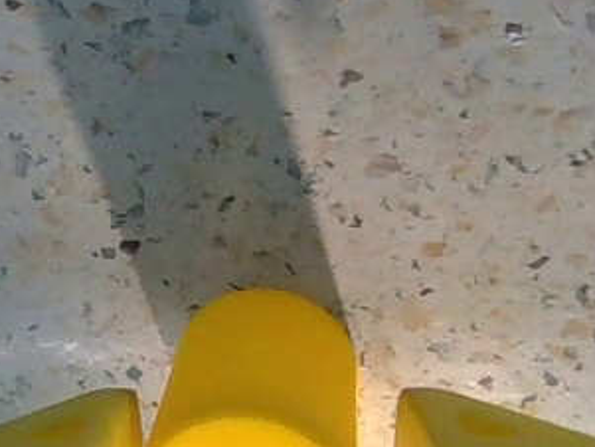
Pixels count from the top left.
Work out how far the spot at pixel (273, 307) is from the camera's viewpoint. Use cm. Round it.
10 cm
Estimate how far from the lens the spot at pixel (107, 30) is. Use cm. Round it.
9 cm
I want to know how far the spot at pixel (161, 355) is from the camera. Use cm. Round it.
11 cm
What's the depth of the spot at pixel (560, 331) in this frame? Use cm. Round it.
11 cm
